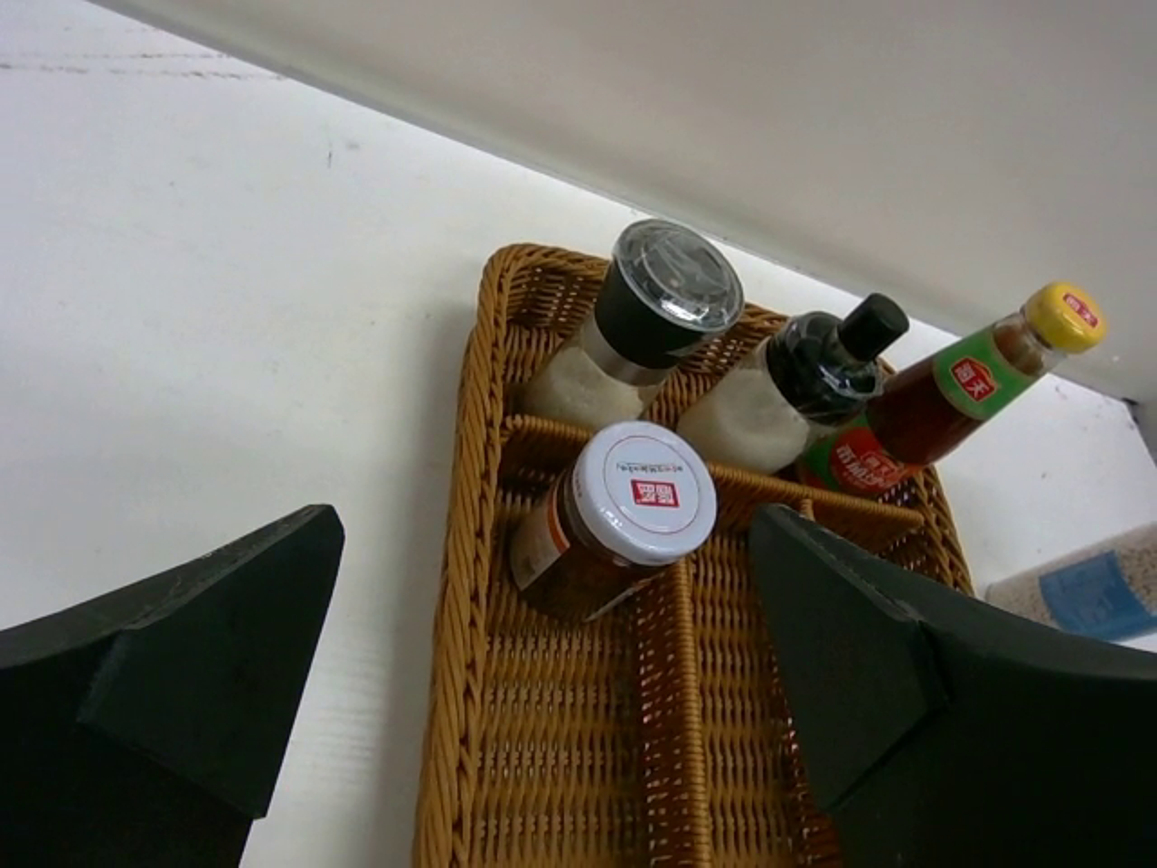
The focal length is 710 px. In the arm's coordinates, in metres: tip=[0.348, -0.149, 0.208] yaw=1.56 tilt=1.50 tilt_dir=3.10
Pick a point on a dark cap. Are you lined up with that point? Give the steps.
Dark cap: at (874, 326)
Where the gripper would land if it went straight down: (365, 727)
Gap right in the image ~ 0.180 m
Gap up in the image ~ 0.162 m
Image right, in the arm's axes = (cos(yaw), sin(yaw)) = (cos(1.56), sin(1.56)) = (0.011, 1.000)
Image up, in the arm's axes = (-sin(yaw), cos(yaw)) = (-1.000, 0.011)
Move = gap right * image right + gap up * image up = 0.180 * (0.011, 1.000) + 0.162 * (-1.000, 0.011) = (-0.160, 0.182) m
New position = tip + move = (0.348, -0.149) + (-0.160, 0.182) = (0.188, 0.033) m
Length of the move = sqrt((-0.160)**2 + 0.182**2) = 0.242 m
Lined up (within 0.02 m)? 0.242 >= 0.02, so no
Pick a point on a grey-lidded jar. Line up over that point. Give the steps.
Grey-lidded jar: at (673, 293)
Where the gripper would land if it went straight down: (365, 727)
Gap right in the image ~ 0.075 m
Gap up in the image ~ 0.147 m
Image right, in the arm's axes = (cos(yaw), sin(yaw)) = (cos(1.56), sin(1.56)) = (0.011, 1.000)
Image up, in the arm's axes = (-sin(yaw), cos(yaw)) = (-1.000, 0.011)
Move = gap right * image right + gap up * image up = 0.075 * (0.011, 1.000) + 0.147 * (-1.000, 0.011) = (-0.146, 0.077) m
New position = tip + move = (0.348, -0.149) + (-0.146, 0.077) = (0.202, -0.072) m
Length of the move = sqrt((-0.146)**2 + 0.077**2) = 0.165 m
Lined up before moving (within 0.02 m)? 0.165 >= 0.02, so no
